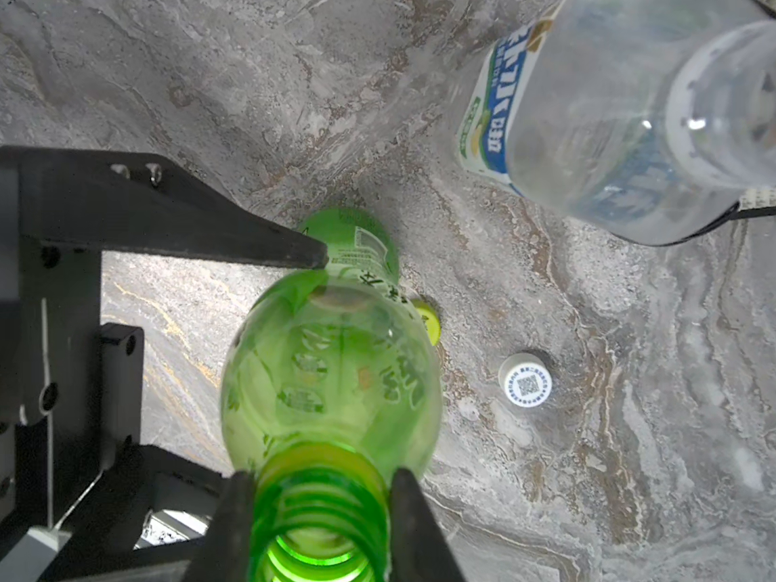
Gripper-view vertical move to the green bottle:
Up.
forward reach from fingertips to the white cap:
6 inches.
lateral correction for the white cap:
Right 5 inches.
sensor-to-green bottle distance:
3 inches.
